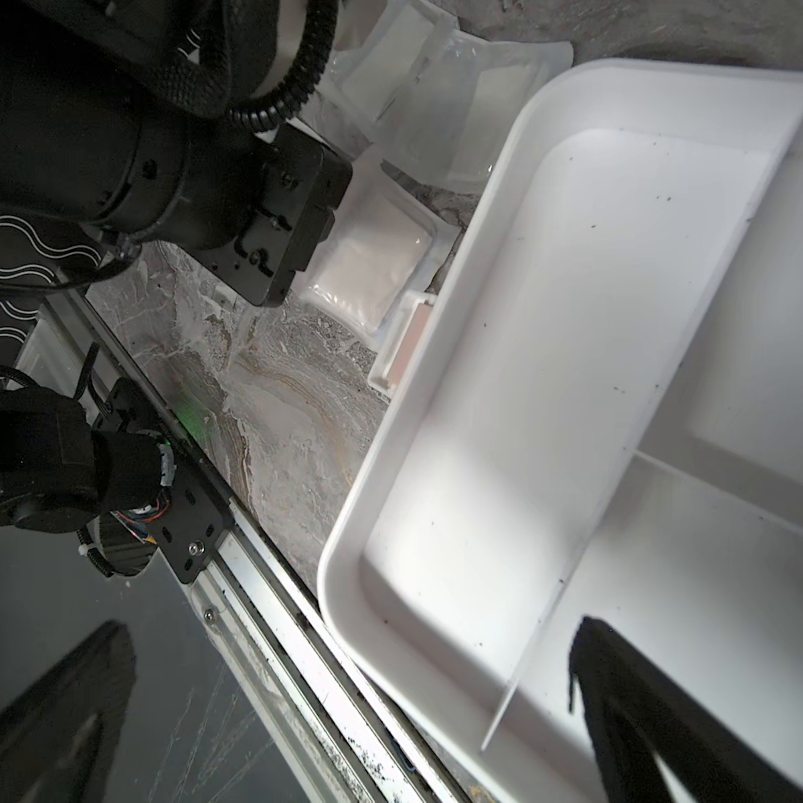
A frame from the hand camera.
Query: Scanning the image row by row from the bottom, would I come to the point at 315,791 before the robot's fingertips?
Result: yes
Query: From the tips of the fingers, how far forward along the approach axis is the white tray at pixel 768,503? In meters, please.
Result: approximately 0.047 m
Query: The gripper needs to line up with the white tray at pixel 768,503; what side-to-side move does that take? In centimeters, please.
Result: right: 12.4 cm
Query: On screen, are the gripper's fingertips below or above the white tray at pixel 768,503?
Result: below
